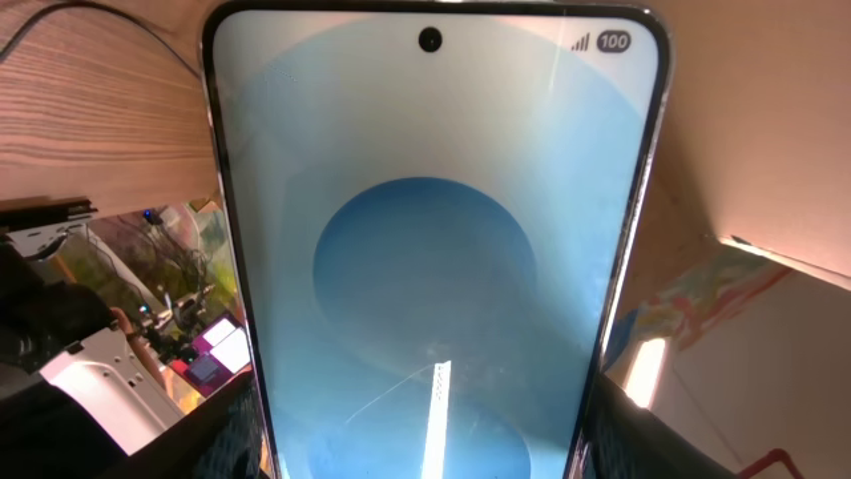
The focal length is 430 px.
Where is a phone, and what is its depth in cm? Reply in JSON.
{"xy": [435, 125], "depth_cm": 7.2}
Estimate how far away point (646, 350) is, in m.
2.566
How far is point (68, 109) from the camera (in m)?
0.394
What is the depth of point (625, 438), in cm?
6.8
